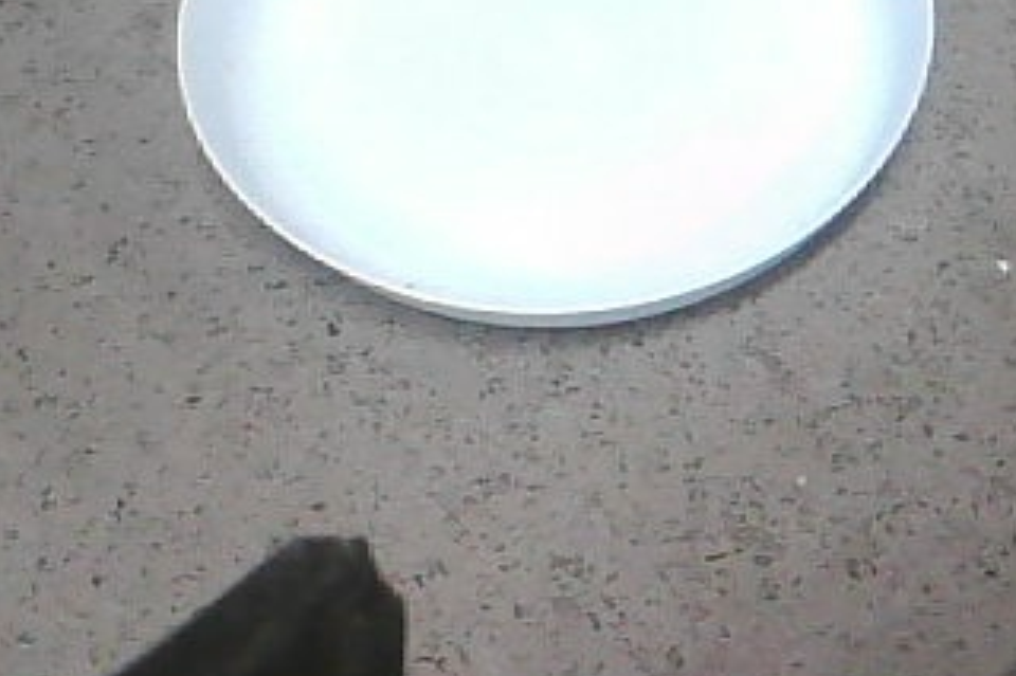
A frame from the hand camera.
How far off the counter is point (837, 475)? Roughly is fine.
0 cm

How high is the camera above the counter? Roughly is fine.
30 cm

